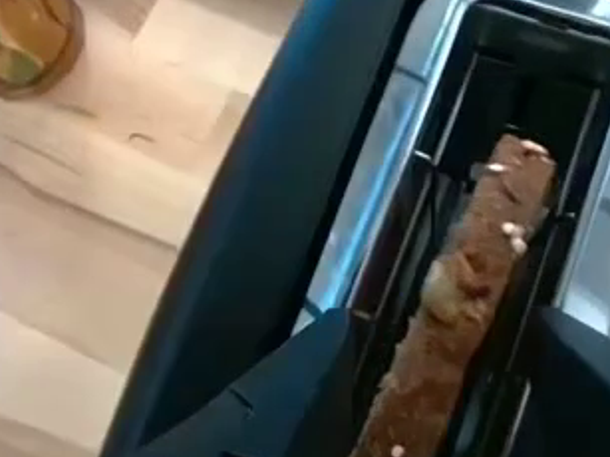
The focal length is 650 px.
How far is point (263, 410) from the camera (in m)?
0.070
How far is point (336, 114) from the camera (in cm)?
11.1
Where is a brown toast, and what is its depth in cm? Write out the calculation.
Position in the image: (450, 346)
Edge pixels: (396, 352), (464, 383)
Span in the image = sqrt((464 - 396)**2 + (383 - 352)**2) = 75 px
Physical span ~ 1.2 cm
Depth = focal length * physical span / span in the image = 650 * 1.2 / 75 = 10.4 cm
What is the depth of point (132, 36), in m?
0.302
